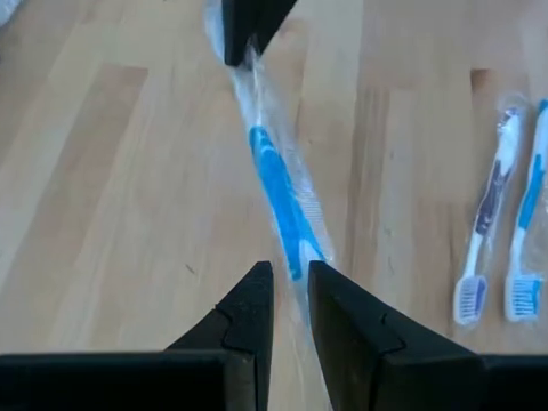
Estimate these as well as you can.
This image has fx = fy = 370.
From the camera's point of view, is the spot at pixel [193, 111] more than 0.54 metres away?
nope
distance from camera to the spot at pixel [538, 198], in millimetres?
277 millimetres
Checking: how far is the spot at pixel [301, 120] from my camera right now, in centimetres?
30.9 centimetres
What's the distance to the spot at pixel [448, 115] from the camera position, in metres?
0.310 metres
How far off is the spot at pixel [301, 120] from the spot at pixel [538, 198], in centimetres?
18.3 centimetres
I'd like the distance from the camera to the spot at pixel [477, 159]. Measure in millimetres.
293 millimetres
